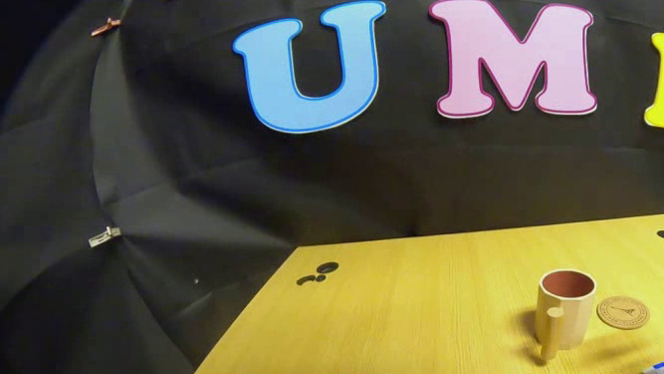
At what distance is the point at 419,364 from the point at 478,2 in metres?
0.74

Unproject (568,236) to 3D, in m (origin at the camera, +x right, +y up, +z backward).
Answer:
(0.524, -0.113, -0.562)

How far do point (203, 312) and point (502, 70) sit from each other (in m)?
1.01

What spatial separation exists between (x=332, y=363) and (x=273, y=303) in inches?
9.34

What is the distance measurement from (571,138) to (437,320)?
1.709 ft

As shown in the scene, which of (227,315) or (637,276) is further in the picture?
(227,315)

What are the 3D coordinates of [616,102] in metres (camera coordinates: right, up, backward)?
(0.578, 0.256, -0.473)

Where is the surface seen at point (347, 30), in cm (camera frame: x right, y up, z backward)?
(-0.1, 36.6, -59.6)

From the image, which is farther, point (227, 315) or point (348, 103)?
point (227, 315)

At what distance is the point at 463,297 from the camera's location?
46.9 centimetres

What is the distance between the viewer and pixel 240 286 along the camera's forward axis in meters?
0.84

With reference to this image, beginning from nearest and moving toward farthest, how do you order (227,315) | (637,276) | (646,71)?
(637,276) < (646,71) < (227,315)

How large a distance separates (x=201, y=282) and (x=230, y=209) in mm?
264

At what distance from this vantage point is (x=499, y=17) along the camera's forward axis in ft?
1.66

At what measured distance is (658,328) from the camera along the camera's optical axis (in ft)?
0.74

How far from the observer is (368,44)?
0.60 m

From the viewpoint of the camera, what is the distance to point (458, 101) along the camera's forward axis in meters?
0.59

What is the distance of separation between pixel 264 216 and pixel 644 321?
0.82 meters

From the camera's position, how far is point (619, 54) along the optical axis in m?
0.43

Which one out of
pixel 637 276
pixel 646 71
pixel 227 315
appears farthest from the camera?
pixel 227 315

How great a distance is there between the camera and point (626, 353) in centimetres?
22.1

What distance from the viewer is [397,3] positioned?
22.03 inches

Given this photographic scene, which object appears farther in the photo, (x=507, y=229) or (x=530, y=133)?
(x=507, y=229)
